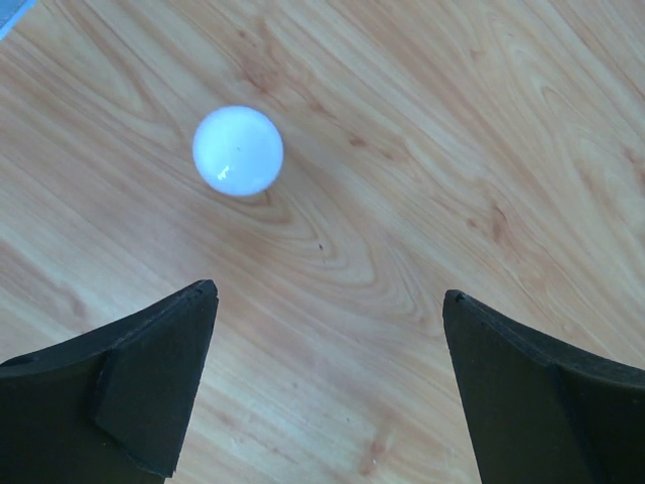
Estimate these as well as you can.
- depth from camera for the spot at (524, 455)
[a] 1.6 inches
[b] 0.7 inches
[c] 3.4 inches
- c
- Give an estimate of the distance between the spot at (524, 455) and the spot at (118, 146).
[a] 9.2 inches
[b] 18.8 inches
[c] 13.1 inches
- a
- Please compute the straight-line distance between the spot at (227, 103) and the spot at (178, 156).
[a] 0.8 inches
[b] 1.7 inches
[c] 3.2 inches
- b
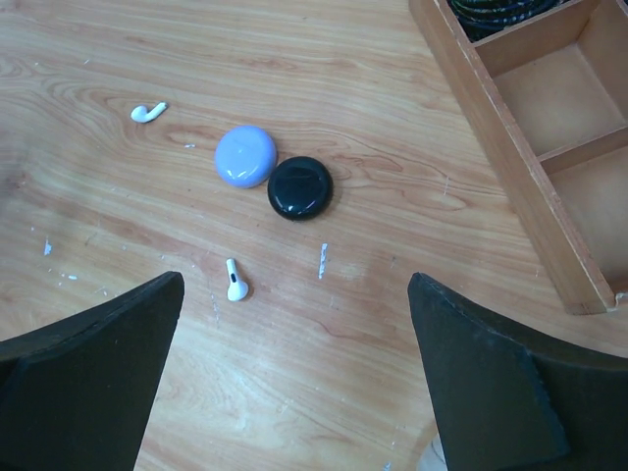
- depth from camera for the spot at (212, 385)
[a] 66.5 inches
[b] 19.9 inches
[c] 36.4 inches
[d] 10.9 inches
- d
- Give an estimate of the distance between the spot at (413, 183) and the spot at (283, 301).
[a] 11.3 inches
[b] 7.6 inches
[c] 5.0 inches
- c
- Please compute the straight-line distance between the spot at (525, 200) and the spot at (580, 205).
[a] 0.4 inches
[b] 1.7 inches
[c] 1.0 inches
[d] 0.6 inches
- b
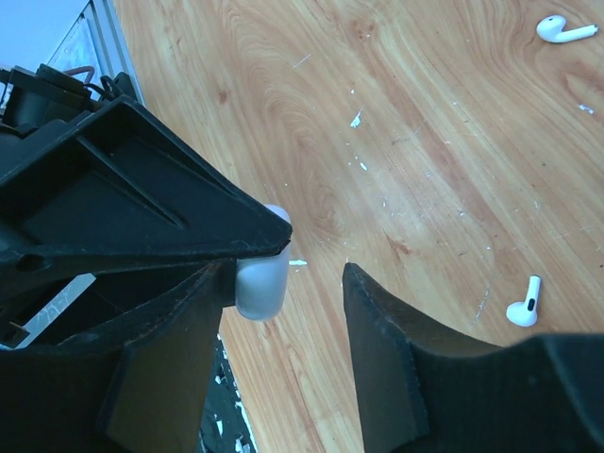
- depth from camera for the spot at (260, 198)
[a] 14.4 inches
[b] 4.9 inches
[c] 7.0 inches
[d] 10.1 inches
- a
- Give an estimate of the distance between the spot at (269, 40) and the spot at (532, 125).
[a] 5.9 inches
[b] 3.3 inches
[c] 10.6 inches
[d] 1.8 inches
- c
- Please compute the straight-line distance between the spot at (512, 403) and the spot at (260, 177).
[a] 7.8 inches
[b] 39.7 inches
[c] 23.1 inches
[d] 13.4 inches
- d
